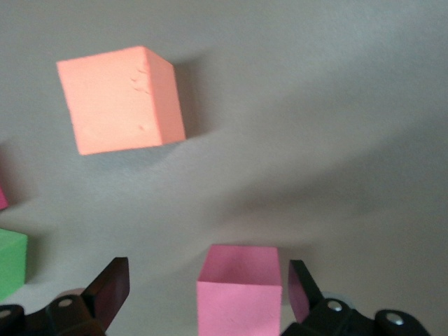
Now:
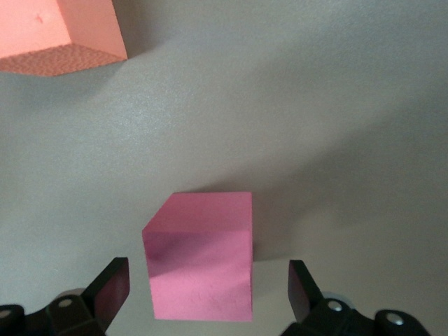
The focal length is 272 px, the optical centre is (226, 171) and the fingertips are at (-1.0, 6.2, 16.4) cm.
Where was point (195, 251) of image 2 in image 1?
[238, 301]
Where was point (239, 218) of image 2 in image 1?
[270, 273]
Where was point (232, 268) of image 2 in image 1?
[265, 316]
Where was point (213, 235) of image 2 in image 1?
[251, 288]
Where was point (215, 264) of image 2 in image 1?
[252, 312]
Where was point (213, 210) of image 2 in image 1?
[248, 264]
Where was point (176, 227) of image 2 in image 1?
[223, 279]
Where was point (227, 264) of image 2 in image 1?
[262, 312]
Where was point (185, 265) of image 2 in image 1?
[229, 311]
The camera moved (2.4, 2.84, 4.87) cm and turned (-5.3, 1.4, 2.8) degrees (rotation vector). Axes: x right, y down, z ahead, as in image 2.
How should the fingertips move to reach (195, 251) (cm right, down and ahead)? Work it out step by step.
Match in image 1: (238, 301)
Lens distortion: small
Corrected for the turn = (238, 301) rotated by (5.3, -1.4, -2.8) degrees = (236, 271)
Shift in x = 236 - 195 = 41 px
Pixels from centre = 236 - 226 = 10 px
Depth = (focal length × move right - pixels from centre × move ahead) / shift = (272 × 2.4 - 10 × 4.87) / 41 = (652.8 - 48.7) / 41 = 604.1 / 41 = 14.7 cm
Right of the camera = (x - centre x) × depth / focal length = (195 - 226) × 14.7 / 272 = -1.7 cm
Down from the camera = (y - centre y) × depth / focal length = (251 - 171) × 14.7 / 272 = 4.3 cm
Offset = (right, down, depth) - fingertips = (-1.7, 4.3, 14.7) - (-1.0, 6.2, 16.4) = (-0.7, -1.9, -1.7) cm
Would closing now pinch that exact spot? no
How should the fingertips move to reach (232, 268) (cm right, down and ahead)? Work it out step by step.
Match in image 1: (265, 316)
Lens distortion: small
Corrected for the turn = (265, 316) rotated by (5.3, -1.4, -2.8) degrees = (263, 283)
Shift in x = 263 - 232 = 31 px
Pixels from centre = 263 - 226 = 37 px
Depth = (focal length × move right - pixels from centre × move ahead) / shift = (272 × 2.4 - 37 × 4.87) / 31 = (652.8 - 180.19) / 31 = 472.61 / 31 = 15.2 cm
Right of the camera = (x - centre x) × depth / focal length = (232 - 226) × 15.2 / 272 = 0.3 cm
Down from the camera = (y - centre y) × depth / focal length = (268 - 171) × 15.2 / 272 = 5.4 cm
Offset = (right, down, depth) - fingertips = (0.3, 5.4, 15.2) - (-1.0, 6.2, 16.4) = (1.3, -0.8, -1.2) cm
Would closing now pinch that exact spot? yes
